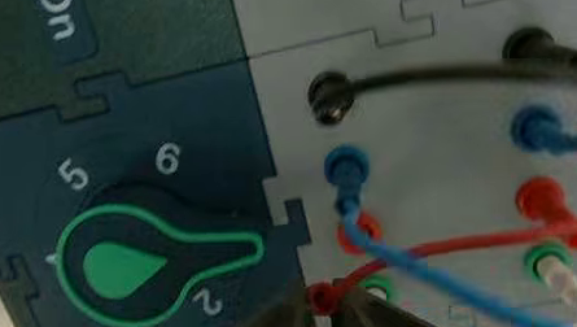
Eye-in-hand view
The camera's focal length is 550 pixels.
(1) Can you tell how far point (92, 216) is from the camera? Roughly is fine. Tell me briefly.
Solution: 6 inches.
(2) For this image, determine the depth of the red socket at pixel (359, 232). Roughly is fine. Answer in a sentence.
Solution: Its depth is about 7 inches.
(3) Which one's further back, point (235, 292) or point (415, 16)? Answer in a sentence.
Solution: Point (235, 292) is further away.
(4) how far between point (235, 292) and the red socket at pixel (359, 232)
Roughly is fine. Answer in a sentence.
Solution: I'd say 2 inches.
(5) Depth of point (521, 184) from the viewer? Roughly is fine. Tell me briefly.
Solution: 7 inches or so.
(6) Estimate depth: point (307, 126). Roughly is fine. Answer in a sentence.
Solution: That's 7 inches.
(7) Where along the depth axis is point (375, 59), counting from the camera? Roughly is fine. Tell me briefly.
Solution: About 6 inches from the camera.
